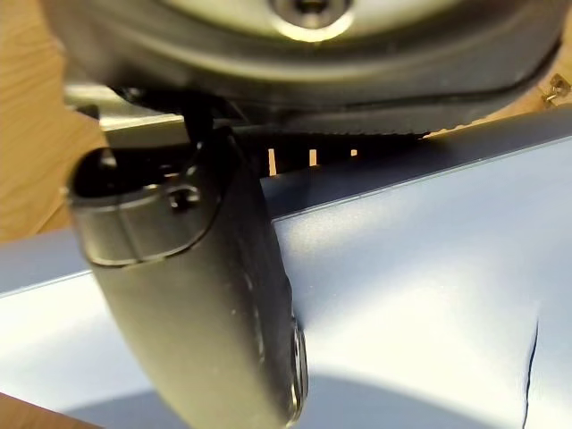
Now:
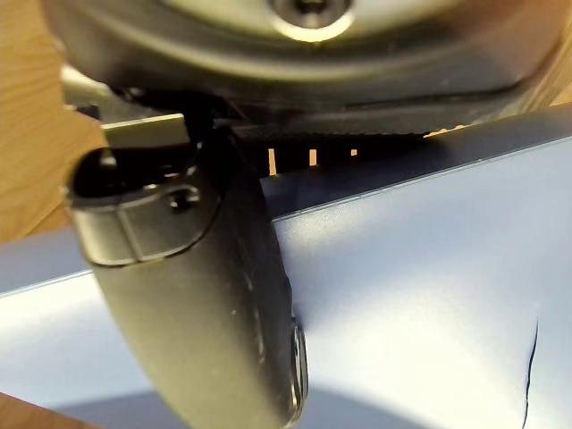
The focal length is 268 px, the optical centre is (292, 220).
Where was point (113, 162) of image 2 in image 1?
on the gripper
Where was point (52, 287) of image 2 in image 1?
moved
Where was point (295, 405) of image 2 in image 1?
on the gripper
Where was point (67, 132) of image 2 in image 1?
[69, 118]
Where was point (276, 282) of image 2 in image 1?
on the gripper
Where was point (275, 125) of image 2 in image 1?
on the gripper
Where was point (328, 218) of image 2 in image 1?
moved
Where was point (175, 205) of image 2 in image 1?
on the gripper
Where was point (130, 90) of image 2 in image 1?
on the gripper
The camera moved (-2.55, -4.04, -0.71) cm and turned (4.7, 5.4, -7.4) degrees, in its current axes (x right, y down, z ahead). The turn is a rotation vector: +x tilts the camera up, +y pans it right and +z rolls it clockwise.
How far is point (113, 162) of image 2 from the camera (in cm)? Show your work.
Match in image 1: it moves with the camera, so can't triangulate
Estimated depth: about 5.1 cm
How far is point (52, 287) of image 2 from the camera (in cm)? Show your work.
Match in image 1: it moved, so can't triangulate
Estimated depth: about 8.1 cm
